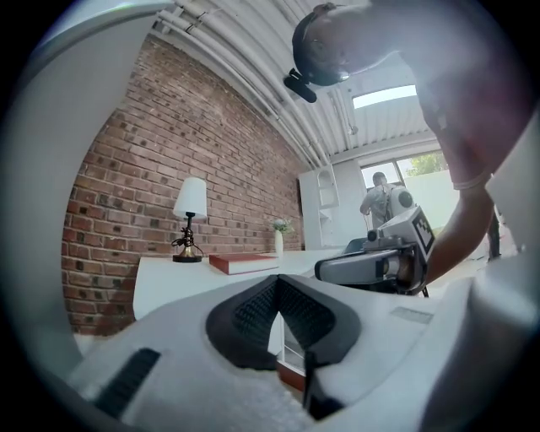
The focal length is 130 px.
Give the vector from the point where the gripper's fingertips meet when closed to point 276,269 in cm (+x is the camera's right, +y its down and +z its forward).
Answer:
(0.3, 11.9, 26.7)

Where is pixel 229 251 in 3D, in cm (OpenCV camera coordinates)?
(-29.5, 26.1, 83.8)

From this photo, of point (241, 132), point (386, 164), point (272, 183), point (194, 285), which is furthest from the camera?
point (386, 164)

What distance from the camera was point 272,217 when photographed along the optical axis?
52.24 inches

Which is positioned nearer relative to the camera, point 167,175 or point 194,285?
point 194,285

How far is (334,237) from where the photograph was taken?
255.7 cm

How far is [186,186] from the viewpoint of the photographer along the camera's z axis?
0.504 metres

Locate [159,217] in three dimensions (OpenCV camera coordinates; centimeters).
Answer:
(-56.9, 1.6, 52.0)

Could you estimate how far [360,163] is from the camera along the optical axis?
8.515 feet

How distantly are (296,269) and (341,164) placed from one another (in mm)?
3176

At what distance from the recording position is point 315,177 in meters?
1.804

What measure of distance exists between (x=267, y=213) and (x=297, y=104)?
1.650 m

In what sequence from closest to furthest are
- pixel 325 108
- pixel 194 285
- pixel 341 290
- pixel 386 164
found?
1. pixel 341 290
2. pixel 194 285
3. pixel 325 108
4. pixel 386 164

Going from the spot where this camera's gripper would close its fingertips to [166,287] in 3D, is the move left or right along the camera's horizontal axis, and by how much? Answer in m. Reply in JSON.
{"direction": "left", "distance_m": 0.213}

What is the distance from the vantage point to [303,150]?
2.226 meters

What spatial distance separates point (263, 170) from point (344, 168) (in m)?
2.354

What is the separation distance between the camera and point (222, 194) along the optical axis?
86.3 cm

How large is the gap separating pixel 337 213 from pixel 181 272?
2.872 metres

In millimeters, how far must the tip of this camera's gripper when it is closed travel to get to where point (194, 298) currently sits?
73

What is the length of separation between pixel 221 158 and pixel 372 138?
317.0 centimetres

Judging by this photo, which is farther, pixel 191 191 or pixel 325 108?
pixel 325 108

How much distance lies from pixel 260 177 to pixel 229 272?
1090 millimetres

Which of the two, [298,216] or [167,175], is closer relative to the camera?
[167,175]

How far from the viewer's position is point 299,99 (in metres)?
1.411

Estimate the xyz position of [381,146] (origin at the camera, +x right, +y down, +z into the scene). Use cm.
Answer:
(244.4, -152.3, 213.6)

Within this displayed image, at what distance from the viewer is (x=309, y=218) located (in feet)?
5.780

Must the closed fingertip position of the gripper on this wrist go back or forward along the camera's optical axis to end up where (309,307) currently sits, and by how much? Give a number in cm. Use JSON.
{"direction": "back", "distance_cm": 4.1}
